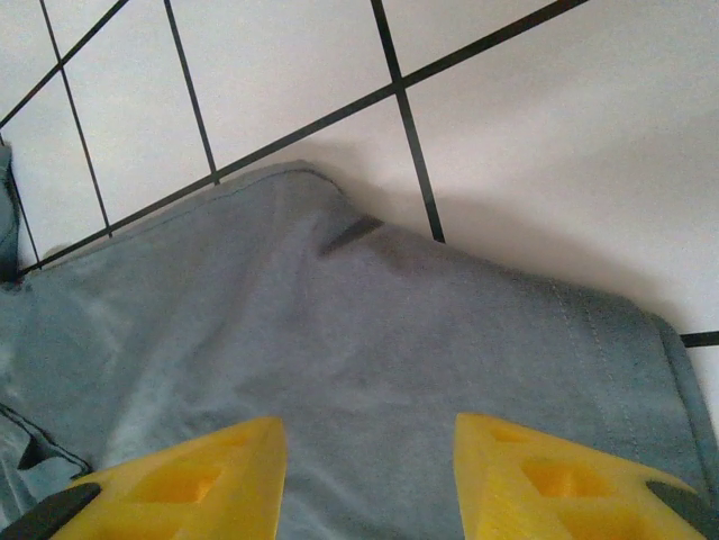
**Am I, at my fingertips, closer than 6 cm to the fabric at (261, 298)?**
nope

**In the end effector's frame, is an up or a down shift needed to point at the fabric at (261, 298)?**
down

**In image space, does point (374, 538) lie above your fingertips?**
nope

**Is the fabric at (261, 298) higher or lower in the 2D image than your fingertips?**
higher

